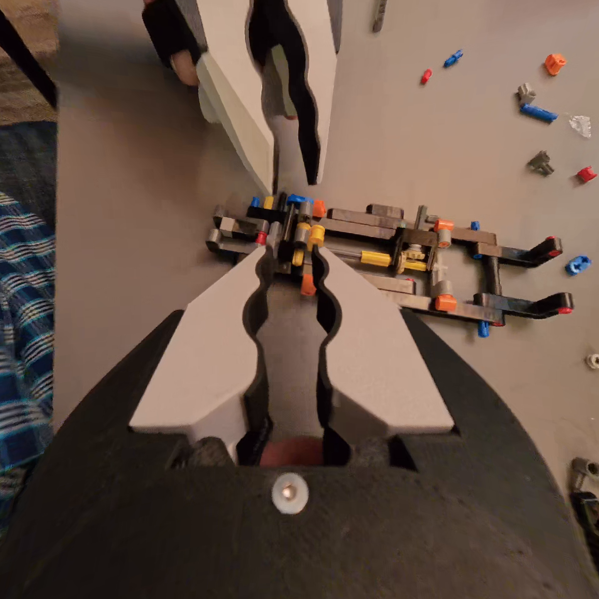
(1) Can you measure the half-built black chassis located at (x=384, y=256) to the point at (x=276, y=153)?
1: 21.3 centimetres
2: 8.2 centimetres
3: 34.3 centimetres
4: 13.2 centimetres
Solution: 2
(2) Camera-to-half-built black chassis located at (x=384, y=256) range?
1: 17.8 centimetres
2: 9.3 centimetres
3: 4.8 centimetres
Solution: 1
(3) Which lies at a shorter distance from the camera: the point at (x=566, y=378) or the point at (x=276, y=153)?
1: the point at (x=566, y=378)
2: the point at (x=276, y=153)
Solution: 2
(4) How far from the camera would you say the point at (x=53, y=169) is?
1: 46.3 centimetres
2: 97.8 centimetres
3: 21.9 centimetres
4: 10.4 centimetres
Solution: 3
(5) Is the point at (x=161, y=157) at less than 8 centimetres from the camera?
1: Yes
2: No
Solution: 2
